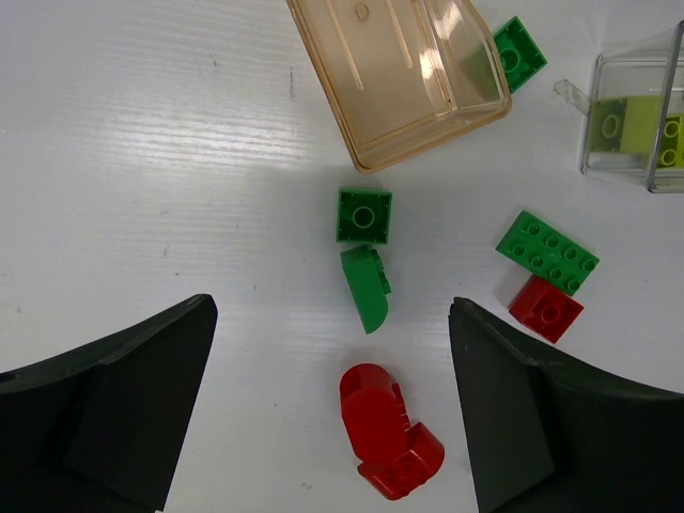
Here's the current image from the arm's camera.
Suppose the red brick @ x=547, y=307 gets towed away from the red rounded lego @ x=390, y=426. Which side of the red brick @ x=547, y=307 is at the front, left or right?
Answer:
Right
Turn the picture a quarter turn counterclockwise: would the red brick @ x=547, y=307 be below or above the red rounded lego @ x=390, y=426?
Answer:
Above
